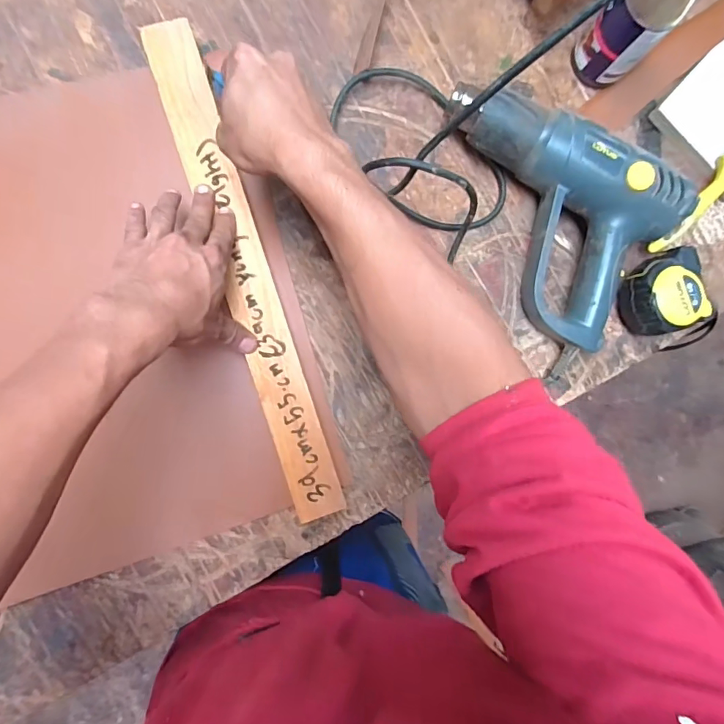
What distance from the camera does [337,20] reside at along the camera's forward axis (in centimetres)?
48.6

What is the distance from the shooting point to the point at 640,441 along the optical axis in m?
1.472

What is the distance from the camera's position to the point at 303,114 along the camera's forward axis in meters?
0.316

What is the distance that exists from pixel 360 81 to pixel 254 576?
1.698ft

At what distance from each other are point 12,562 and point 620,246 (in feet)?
1.772

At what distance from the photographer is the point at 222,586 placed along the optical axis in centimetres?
45.7

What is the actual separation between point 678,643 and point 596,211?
40.1cm

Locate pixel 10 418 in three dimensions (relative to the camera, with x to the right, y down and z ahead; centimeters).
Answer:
(-18.3, 2.9, 23.8)

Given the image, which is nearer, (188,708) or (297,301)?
(188,708)

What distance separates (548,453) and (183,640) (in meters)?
0.468

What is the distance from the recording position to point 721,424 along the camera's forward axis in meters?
1.530

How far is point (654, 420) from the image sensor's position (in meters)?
1.467

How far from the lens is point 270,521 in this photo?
46.6cm

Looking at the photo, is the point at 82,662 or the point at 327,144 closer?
the point at 327,144

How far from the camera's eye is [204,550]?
456 mm

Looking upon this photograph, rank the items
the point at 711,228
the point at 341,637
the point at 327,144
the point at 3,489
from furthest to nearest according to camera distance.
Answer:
the point at 711,228 → the point at 341,637 → the point at 327,144 → the point at 3,489

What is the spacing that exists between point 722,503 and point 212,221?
6.152ft

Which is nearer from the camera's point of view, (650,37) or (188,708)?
(188,708)

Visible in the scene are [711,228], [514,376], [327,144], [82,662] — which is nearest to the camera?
[514,376]

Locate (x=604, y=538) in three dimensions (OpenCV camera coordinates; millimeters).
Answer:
(110, 80, 206)

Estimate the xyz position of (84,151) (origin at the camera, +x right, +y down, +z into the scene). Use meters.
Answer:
(-0.282, -0.214, 0.465)

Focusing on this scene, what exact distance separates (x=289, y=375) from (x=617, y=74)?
0.473 m

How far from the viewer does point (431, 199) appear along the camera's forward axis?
491 millimetres
